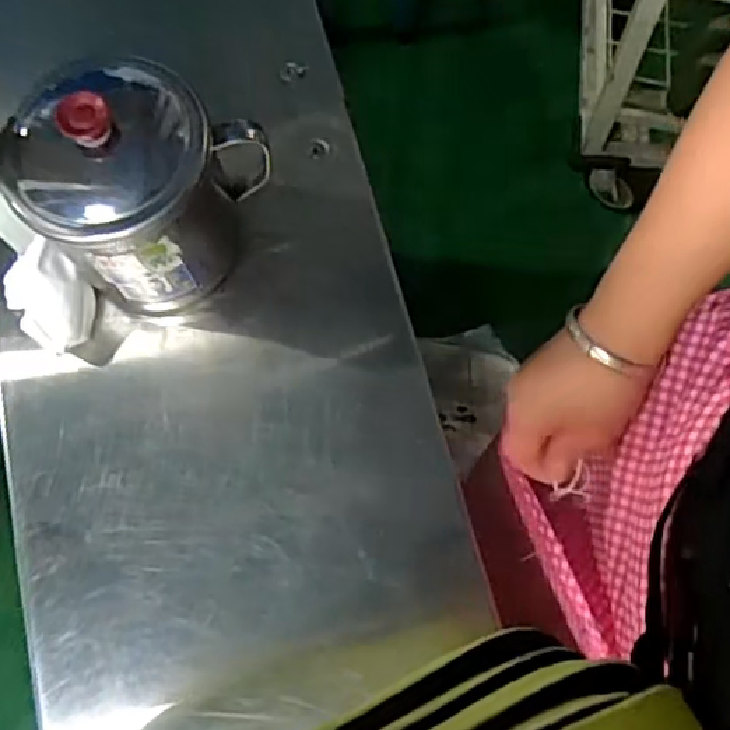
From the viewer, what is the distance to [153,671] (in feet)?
1.300

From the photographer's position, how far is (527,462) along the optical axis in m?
0.442

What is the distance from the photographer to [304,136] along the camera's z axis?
486mm

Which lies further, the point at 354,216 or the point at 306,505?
the point at 354,216

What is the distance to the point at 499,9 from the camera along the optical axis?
147.5 centimetres

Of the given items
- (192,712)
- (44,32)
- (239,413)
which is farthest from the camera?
(44,32)

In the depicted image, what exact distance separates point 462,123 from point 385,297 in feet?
3.477

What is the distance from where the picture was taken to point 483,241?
1.331 m

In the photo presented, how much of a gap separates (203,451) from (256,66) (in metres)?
0.250

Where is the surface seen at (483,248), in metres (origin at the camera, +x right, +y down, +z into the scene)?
(0.198, -0.196, 1.328)

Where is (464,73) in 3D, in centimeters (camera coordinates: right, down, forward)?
(18.4, -53.6, 146.1)

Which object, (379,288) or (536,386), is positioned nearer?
(536,386)

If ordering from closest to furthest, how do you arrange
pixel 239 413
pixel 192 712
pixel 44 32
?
pixel 192 712
pixel 239 413
pixel 44 32

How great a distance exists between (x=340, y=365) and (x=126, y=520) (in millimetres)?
143

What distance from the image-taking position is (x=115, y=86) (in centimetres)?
39.5

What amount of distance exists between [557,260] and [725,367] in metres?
0.978

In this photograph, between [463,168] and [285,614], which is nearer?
[285,614]

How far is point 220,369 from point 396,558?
5.59 inches

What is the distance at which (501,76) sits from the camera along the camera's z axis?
1.463 metres

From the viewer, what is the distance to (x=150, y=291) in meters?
0.418

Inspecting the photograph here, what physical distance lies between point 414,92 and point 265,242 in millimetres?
1079

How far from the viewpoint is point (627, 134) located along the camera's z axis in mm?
1145

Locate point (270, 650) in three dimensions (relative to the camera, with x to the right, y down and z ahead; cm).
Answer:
(-4.8, 14.6, 40.0)
